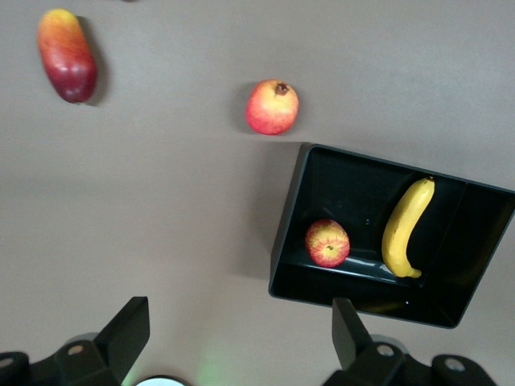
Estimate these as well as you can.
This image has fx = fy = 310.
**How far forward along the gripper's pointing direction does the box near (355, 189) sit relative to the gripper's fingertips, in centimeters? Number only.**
38.0

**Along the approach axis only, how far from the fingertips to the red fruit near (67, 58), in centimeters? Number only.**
27.3

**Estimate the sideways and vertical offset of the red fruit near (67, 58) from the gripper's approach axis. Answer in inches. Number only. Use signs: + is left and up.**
(+9.9, +8.9)

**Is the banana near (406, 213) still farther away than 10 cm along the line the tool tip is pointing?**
Yes

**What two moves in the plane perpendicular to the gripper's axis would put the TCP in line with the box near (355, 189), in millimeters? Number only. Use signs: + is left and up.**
(-174, +41)

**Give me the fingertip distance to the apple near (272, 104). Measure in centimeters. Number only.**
31.9

